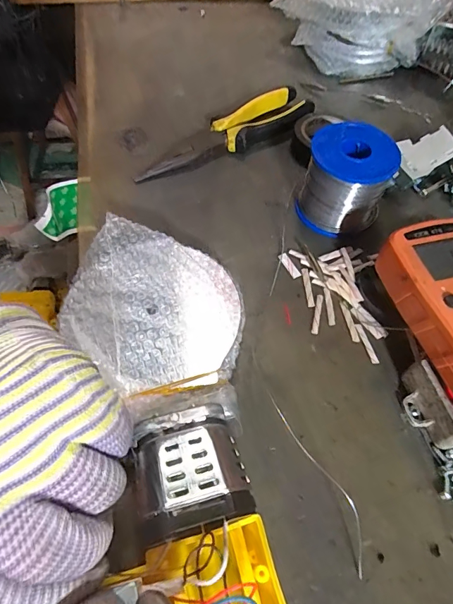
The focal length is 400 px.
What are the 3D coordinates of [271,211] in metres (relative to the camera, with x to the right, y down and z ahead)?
(0.039, -0.078, 0.341)

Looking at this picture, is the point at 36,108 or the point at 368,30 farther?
the point at 36,108

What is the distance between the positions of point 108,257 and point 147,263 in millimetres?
29

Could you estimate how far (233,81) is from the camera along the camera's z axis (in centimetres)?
45.4

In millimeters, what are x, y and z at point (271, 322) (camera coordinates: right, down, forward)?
(33, 15, 293)

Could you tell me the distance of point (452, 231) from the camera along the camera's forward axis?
0.855 ft

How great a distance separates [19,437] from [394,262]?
22.5cm

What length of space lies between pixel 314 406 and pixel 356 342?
59mm

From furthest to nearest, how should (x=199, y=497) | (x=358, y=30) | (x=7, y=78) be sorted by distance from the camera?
(x=7, y=78) → (x=358, y=30) → (x=199, y=497)

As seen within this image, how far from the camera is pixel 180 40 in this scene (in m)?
0.468

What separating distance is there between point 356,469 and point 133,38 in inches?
18.89

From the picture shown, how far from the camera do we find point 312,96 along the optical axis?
0.442 meters

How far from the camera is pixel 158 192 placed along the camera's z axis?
0.343 meters

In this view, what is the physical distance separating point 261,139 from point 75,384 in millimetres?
315

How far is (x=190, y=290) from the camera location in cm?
27.2

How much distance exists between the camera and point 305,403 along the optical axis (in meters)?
0.265

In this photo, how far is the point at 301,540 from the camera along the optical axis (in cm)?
22.5

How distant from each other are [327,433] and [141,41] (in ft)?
1.461

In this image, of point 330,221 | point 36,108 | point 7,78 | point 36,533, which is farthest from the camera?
point 36,108

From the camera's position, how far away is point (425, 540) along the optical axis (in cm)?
22.8

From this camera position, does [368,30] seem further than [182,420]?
Yes

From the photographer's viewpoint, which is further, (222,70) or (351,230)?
(222,70)

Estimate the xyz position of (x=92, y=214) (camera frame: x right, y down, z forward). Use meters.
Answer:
(-0.114, -0.075, 0.336)
